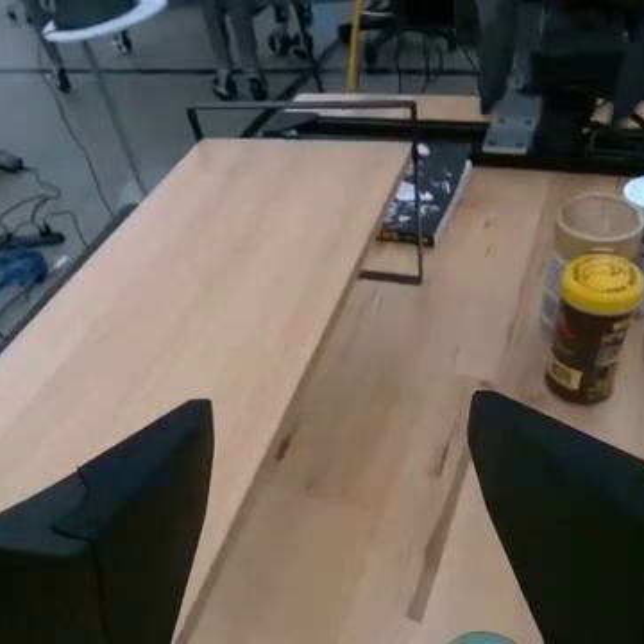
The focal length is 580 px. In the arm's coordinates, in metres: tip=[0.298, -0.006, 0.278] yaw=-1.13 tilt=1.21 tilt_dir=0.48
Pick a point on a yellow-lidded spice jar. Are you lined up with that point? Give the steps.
Yellow-lidded spice jar: at (603, 283)
Spot straight below the gripper: below the picture
Gap right in the picture ~ 0.171 m
Gap up in the picture ~ 0.224 m
Picture right, in the arm's axes = (cos(yaw), sin(yaw)) = (cos(-1.13), sin(-1.13)) = (0.427, -0.904)
Picture up, in the arm's axes = (-sin(yaw), cos(yaw)) = (0.904, 0.427)
Move = gap right * picture right + gap up * picture up = 0.171 * (0.427, -0.904) + 0.224 * (0.904, 0.427) = (0.276, -0.059) m
Target = tip + move = (0.298, -0.006) + (0.276, -0.059) = (0.574, -0.065) m
Length of the move = sqrt(0.276**2 + (-0.059)**2) = 0.282 m
Lined up (within 0.02 m)? 0.282 >= 0.02, so no
